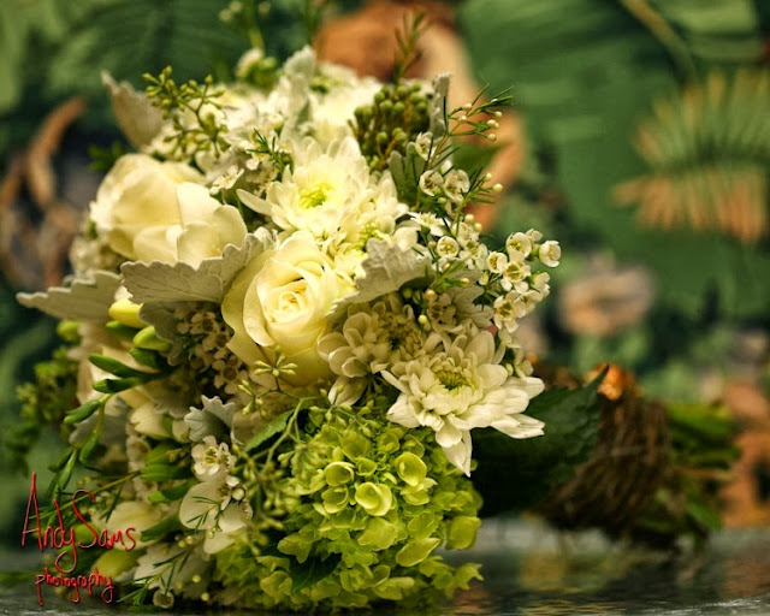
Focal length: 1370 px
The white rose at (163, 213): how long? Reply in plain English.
0.072 meters, roughly.
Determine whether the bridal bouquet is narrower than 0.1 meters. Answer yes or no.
No
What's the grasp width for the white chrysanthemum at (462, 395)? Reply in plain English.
0.069 meters, roughly.
